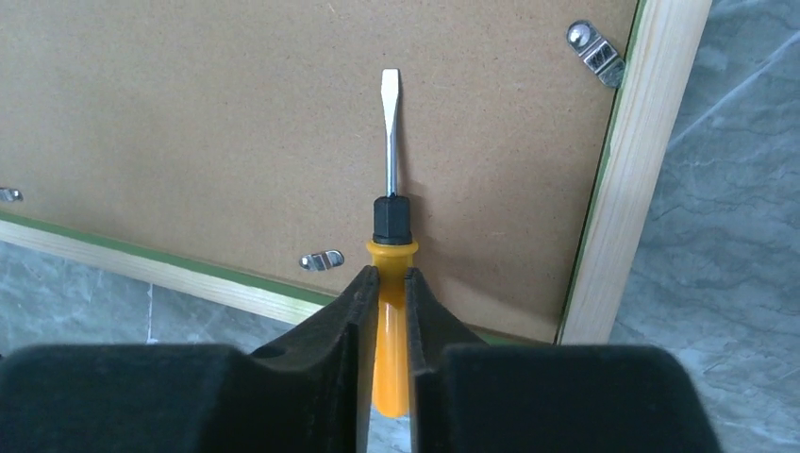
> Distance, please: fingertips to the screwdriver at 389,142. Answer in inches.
1.9 inches
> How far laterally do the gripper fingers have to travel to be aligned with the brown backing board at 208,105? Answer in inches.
3.1 inches to the left
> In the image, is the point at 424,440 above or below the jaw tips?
below
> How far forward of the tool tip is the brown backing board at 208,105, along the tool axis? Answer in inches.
2.6 inches
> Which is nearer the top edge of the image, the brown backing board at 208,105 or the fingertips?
the brown backing board at 208,105
